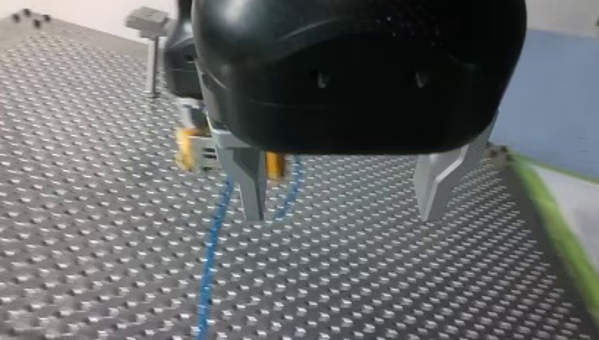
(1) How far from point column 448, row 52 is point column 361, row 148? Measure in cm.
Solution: 2.6 cm
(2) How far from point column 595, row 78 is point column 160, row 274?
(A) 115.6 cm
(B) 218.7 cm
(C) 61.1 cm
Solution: (A) 115.6 cm
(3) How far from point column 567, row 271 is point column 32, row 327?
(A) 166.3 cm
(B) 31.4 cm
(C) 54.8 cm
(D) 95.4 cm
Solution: (C) 54.8 cm
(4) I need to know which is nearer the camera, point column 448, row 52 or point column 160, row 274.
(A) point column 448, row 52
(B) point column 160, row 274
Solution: (A) point column 448, row 52
